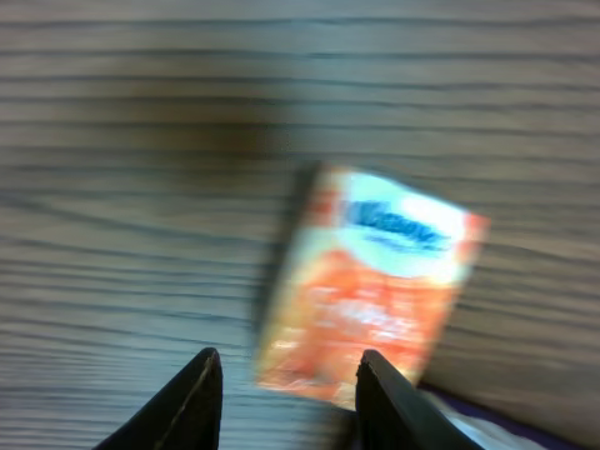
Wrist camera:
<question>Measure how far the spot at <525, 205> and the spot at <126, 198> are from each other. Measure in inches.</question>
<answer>Straight line: 5.6 inches.</answer>
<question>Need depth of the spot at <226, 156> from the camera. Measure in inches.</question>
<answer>Depth: 5.3 inches.</answer>
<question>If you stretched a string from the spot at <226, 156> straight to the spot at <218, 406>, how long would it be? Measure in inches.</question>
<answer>Estimated: 3.0 inches.</answer>
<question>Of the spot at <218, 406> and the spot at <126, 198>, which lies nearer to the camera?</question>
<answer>The spot at <218, 406>, I think.</answer>
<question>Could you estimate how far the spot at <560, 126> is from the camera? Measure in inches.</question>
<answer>It's roughly 5.7 inches from the lens.</answer>
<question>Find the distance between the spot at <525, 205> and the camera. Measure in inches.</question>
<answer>Depth: 5.9 inches.</answer>
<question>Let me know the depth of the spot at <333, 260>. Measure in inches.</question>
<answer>Approximately 5.2 inches.</answer>
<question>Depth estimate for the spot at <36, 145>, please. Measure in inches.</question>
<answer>Depth: 4.9 inches.</answer>
